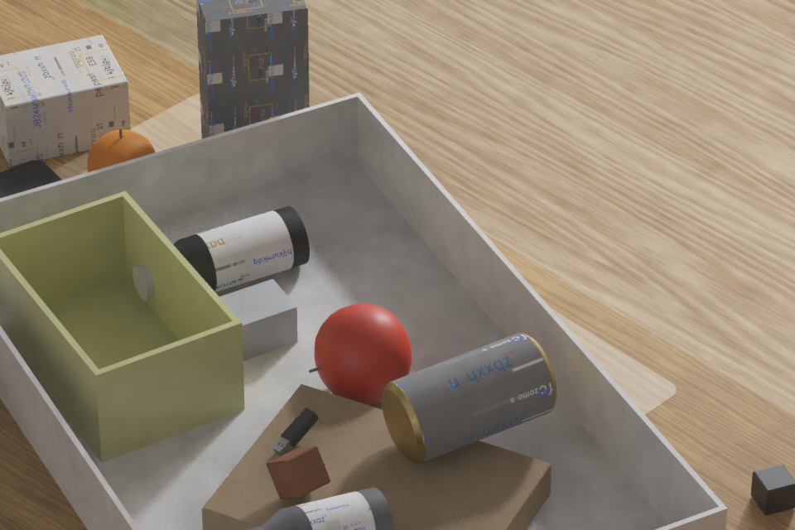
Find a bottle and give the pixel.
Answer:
(239, 251)

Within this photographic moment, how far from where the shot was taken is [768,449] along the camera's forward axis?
2756mm

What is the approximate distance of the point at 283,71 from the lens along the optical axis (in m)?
2.983

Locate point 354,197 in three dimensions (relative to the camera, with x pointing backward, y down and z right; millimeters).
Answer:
(-3010, -58, -37)

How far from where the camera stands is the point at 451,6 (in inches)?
194.06

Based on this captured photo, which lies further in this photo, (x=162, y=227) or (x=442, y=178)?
(x=442, y=178)

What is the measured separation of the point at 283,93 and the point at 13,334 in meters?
0.339

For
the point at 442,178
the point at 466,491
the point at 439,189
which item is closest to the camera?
the point at 466,491

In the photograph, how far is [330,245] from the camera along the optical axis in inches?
116.39

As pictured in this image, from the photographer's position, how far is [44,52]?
3.072 m

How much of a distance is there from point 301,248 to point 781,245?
1692 millimetres

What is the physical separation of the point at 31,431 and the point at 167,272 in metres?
0.180

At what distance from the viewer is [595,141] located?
4675 millimetres

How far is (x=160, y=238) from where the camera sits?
9.243ft

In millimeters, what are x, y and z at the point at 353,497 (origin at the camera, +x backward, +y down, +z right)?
(-2581, 171, -33)

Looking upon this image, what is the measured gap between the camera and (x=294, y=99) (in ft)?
9.855

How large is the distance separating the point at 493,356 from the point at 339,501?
0.612 feet

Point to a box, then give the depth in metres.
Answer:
(60, 99), 3.024 metres

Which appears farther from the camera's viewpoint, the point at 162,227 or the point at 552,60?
the point at 552,60
